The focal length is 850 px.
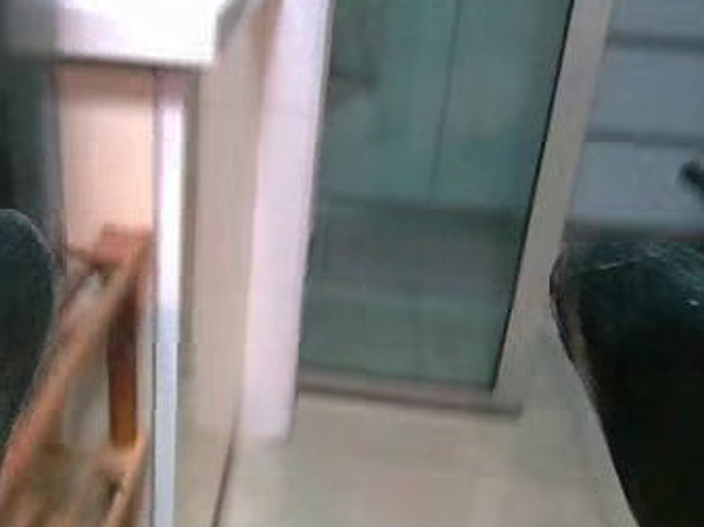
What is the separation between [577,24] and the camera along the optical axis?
1189 millimetres

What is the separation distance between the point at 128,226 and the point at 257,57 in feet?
1.416

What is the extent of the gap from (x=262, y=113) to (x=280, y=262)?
0.728 feet

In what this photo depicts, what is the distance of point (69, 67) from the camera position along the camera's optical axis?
1.808ft

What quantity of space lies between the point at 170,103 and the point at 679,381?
0.522 meters

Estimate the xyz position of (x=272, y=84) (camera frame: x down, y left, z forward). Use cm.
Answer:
(-22.6, 10.1, 106.5)

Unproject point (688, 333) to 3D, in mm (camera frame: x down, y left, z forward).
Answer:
(6, -30, 83)

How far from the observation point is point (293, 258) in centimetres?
119.1

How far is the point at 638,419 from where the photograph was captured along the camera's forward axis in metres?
0.091

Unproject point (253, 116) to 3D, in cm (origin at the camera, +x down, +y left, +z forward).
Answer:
(-17.3, 11.6, 98.9)

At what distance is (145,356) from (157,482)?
4.90 inches

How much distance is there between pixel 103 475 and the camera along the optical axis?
0.667 m

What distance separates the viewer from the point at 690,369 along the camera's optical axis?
0.082 metres

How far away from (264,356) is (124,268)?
691 mm

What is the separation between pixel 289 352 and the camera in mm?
1266

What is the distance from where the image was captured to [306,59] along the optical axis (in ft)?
3.460

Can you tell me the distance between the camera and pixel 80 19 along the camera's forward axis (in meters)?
0.543
